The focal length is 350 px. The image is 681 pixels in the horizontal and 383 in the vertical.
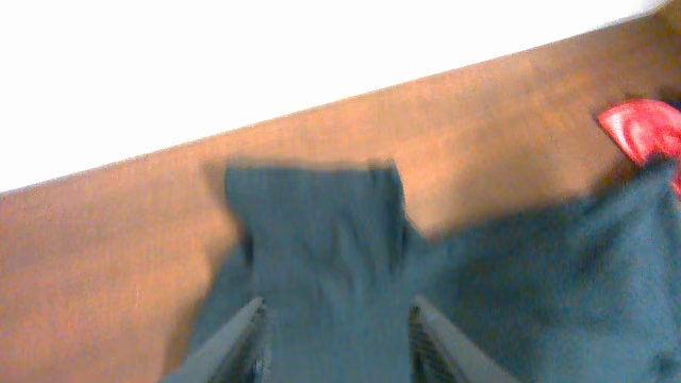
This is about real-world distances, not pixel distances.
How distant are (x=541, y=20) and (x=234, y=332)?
575 millimetres

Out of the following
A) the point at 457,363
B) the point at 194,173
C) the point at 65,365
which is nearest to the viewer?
the point at 457,363

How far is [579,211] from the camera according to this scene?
442 mm

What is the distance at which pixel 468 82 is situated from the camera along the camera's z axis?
481 millimetres

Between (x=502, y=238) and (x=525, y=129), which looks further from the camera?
(x=525, y=129)

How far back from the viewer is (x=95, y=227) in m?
0.296

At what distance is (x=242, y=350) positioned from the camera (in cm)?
7.0

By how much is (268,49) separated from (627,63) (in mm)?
652

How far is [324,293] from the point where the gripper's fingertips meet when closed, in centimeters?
23.7

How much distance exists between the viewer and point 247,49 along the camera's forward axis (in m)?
0.273

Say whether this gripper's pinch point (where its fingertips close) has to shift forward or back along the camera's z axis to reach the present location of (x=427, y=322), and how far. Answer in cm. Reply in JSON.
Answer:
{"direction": "back", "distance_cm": 1.9}

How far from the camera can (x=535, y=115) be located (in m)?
0.490

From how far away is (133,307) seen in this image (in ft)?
0.923

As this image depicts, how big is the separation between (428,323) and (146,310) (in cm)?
28.3

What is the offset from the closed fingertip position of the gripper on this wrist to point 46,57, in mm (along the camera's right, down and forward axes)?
(-176, -114, 109)

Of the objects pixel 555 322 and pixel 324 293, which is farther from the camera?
pixel 555 322

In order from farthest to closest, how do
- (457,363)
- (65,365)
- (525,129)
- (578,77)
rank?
(578,77), (525,129), (65,365), (457,363)

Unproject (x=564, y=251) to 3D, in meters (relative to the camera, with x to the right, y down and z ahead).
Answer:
(0.267, 0.071, 0.411)

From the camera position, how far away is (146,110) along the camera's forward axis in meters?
0.280

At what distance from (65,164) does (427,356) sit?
339 millimetres

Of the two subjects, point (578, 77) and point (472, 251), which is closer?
point (472, 251)

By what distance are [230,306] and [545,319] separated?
1.061 ft

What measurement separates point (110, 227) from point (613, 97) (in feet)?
2.344

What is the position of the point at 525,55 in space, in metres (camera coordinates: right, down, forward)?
(0.286, -0.213, 0.535)

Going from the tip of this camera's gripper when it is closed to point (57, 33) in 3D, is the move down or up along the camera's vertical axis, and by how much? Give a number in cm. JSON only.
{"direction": "up", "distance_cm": 12.4}

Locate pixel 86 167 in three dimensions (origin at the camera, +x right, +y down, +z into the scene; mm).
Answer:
(-230, -22, 308)

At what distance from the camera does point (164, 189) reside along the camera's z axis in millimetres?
323
